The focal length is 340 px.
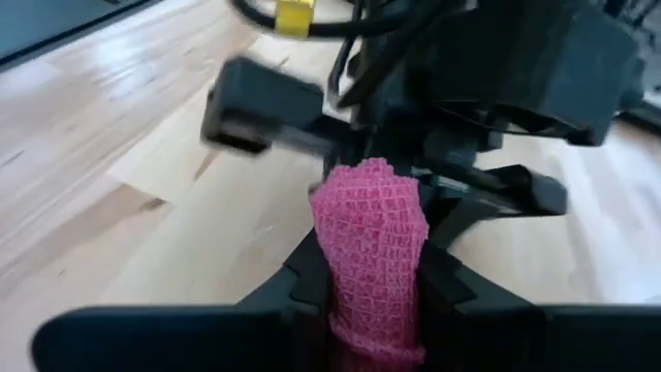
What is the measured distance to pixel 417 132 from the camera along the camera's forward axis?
13.9cm

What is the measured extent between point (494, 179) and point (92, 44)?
0.948 ft

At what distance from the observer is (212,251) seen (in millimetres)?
172

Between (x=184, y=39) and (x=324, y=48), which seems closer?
(x=184, y=39)

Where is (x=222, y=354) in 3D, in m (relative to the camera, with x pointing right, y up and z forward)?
(-0.011, -0.018, 0.035)

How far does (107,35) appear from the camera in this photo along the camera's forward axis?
0.855 ft

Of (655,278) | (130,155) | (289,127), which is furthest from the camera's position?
(655,278)

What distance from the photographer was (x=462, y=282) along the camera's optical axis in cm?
6.6

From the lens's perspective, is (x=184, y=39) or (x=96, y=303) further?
(x=184, y=39)

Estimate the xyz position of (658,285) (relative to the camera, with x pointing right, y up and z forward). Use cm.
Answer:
(25.1, -7.7, 25.4)

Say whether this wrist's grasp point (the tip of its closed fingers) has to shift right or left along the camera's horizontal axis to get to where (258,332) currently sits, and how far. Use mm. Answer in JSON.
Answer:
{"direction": "left", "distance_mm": 18}

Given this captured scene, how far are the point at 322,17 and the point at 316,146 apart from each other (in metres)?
0.308

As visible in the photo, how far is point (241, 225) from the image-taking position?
187 millimetres

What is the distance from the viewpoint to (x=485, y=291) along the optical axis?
0.063m

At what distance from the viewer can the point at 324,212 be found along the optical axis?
8.0cm

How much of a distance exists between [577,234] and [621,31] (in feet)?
0.707

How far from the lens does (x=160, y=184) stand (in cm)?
18.9

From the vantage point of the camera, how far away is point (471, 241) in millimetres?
230

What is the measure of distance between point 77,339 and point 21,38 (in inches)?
11.64

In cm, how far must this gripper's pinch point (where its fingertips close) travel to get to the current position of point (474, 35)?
7.8

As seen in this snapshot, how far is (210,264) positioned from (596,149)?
42.2cm

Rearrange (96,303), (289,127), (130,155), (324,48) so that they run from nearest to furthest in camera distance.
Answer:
(289,127)
(96,303)
(130,155)
(324,48)

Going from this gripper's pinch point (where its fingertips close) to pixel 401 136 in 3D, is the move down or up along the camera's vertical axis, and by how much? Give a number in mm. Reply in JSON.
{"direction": "up", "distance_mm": 38}

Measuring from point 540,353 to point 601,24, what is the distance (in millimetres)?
107

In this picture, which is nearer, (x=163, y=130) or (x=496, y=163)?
(x=163, y=130)

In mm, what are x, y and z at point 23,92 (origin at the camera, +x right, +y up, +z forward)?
(-186, 56, 202)

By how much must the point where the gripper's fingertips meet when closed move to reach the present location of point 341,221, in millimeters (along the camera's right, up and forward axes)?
(-8, 10, -32)
